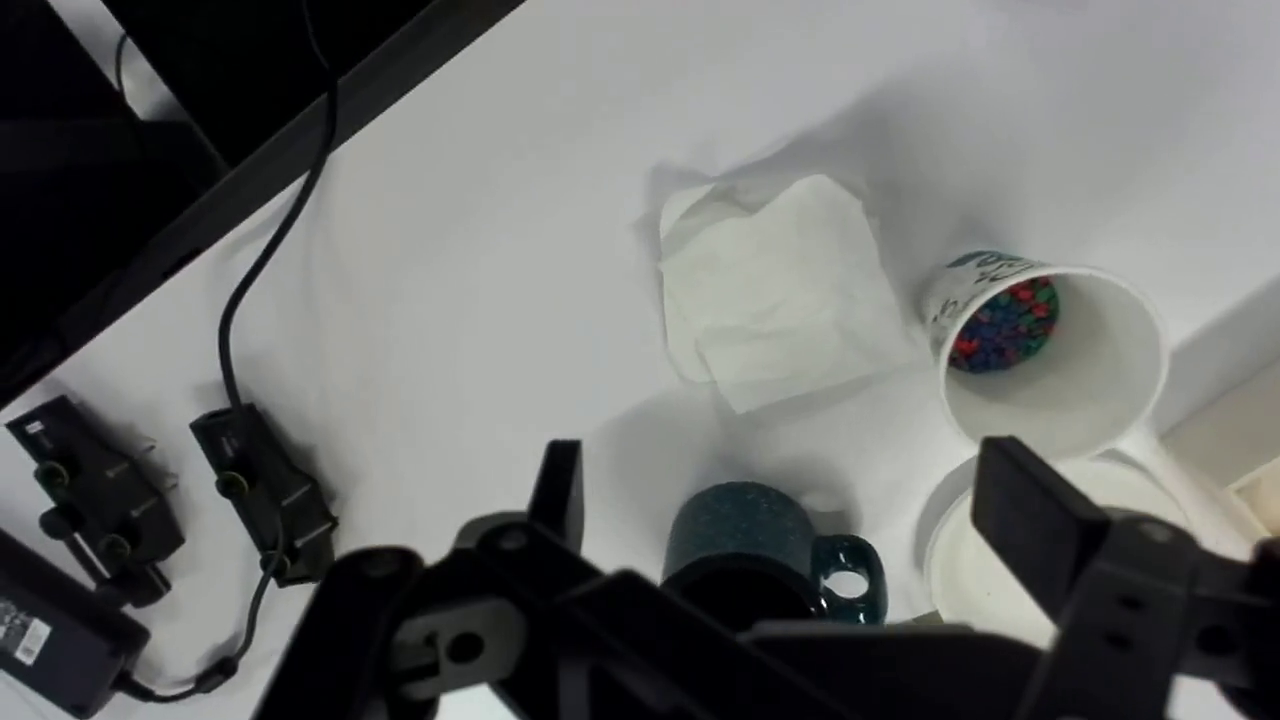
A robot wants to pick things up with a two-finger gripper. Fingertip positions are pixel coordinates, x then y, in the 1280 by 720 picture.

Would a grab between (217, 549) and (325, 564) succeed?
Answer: No

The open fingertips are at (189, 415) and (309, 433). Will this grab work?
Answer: Yes

